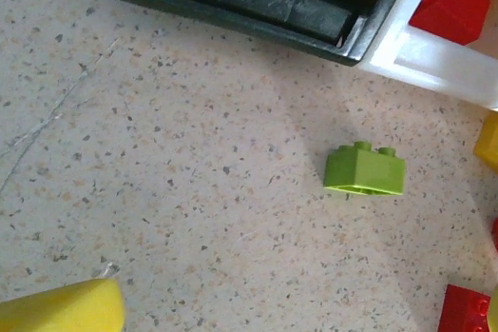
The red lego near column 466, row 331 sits 17.6 centimetres from the gripper's fingertips.
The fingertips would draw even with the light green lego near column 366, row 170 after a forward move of 9.8 centimetres.
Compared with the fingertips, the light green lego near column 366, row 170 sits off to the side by 3.1 centimetres to the right.
